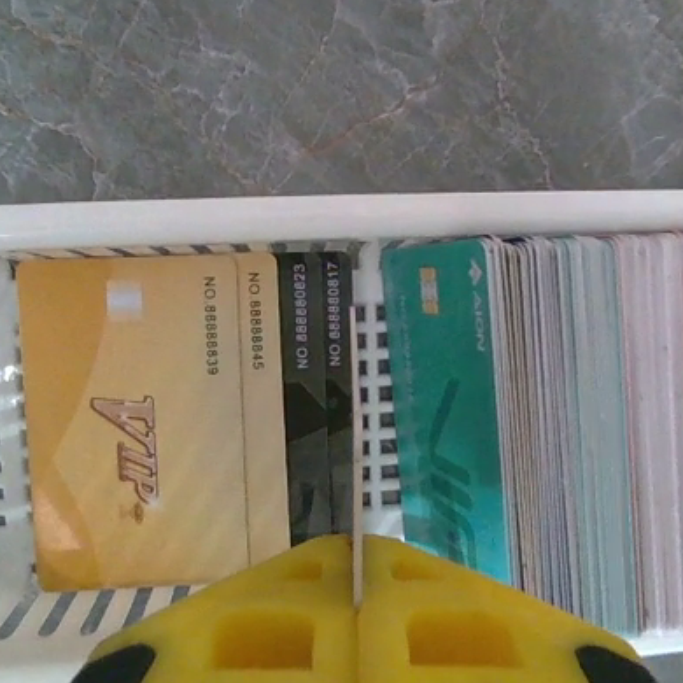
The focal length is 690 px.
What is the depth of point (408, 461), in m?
0.18
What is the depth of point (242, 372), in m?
0.17
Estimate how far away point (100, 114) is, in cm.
17.7
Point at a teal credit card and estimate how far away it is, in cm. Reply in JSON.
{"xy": [438, 305], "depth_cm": 15.3}
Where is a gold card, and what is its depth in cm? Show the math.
Position in the image: (132, 363)
Edge pixels: (126, 259), (140, 584)
Size in pixels = √((140 - 126)² + (584 - 259)²) = 325 px
Physical size ≈ 8.4 cm
Distance = focal length × physical size / size in pixels = 690 × 8.4 / 325 = 17.8 cm
